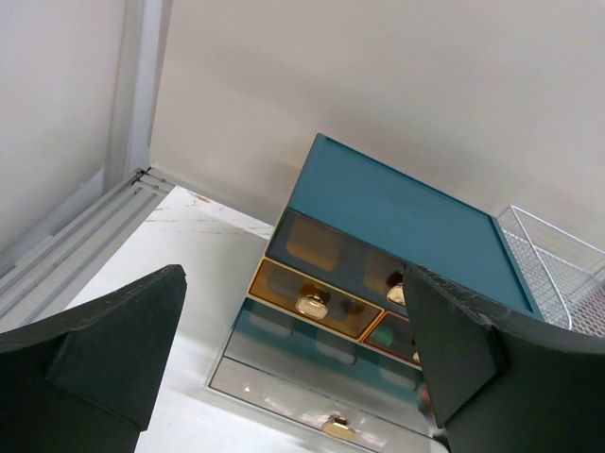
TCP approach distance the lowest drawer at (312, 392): 0.063 m.
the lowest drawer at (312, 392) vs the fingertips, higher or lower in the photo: Lower.
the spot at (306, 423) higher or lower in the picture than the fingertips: Lower.
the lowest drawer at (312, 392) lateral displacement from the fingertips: Right by 0.016 m.
